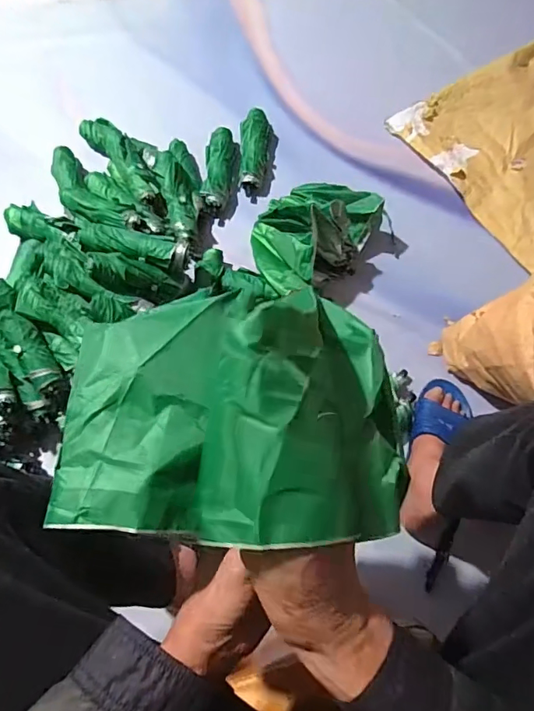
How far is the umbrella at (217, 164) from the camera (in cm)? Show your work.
Opposite edges: (225, 128), (215, 212)
Real span ≈ 19.0 cm
Span in pixels = √((225 - 215)² + (212 - 128)²) = 85 px
Focal length ≈ 480 px
Depth = focal length · real span / span in pixels = 480 · 19.0 / 85 = 107.3 cm
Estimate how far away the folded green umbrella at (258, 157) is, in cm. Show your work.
Opposite edges: (257, 108), (254, 196)
Real span ≈ 19.9 cm
Span in pixels = √((257 - 254)² + (196 - 108)²) = 88 px
Depth = focal length · real span / span in pixels = 480 · 19.9 / 88 = 108.5 cm
